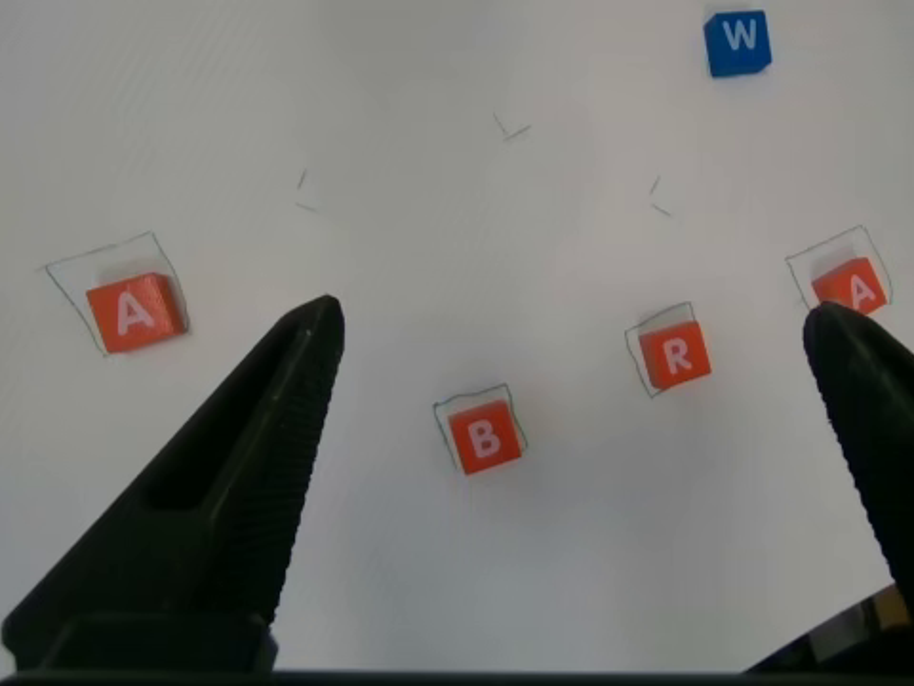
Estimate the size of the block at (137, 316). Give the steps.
Actual span ≈ 3.0 cm
Opposite edges: (125, 280), (146, 343)
Span in pixels = √((146 - 125)² + (343 - 280)²) = 66 px
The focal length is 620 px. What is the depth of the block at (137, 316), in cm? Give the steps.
Distance = focal length · actual span / span in pixels = 620 · 3.0 / 66 = 28.2 cm
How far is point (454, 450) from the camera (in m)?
0.316
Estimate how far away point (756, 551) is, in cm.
34.8
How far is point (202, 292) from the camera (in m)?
0.294
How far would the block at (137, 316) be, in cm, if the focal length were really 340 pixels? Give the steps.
Distance = focal length · actual span / span in pixels = 340 · 3.0 / 66 = 15.5 cm
